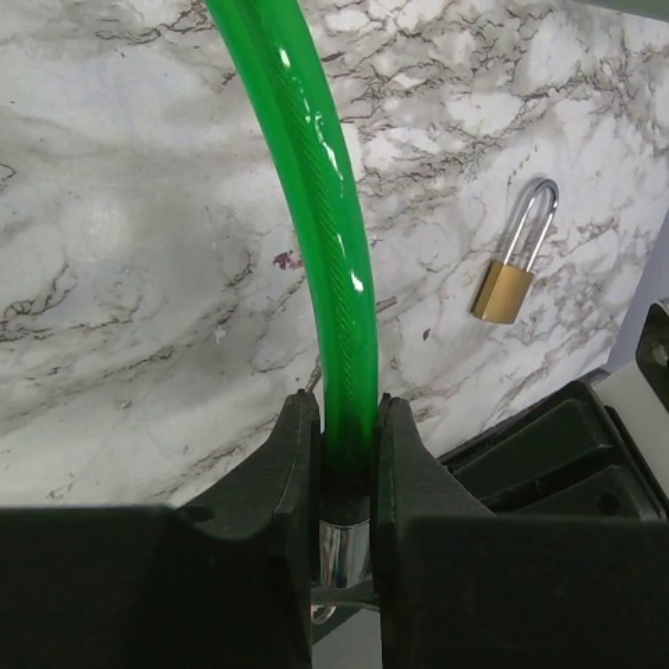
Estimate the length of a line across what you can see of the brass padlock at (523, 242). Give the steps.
Physical span ≈ 11.5 cm
Opposite edges: (490, 321), (550, 180)
Span in pixels = sqrt((550 - 490)^2 + (321 - 180)^2) = 153 px
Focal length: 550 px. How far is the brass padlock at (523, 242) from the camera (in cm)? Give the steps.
Depth = focal length * physical span / span in pixels = 550 * 11.5 / 153 = 41.3 cm
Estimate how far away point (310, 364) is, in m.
0.32
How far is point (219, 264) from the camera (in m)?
0.24
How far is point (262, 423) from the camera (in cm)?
30.8
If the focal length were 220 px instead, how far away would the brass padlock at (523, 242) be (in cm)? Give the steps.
Depth = focal length * physical span / span in pixels = 220 * 11.5 / 153 = 16.5 cm
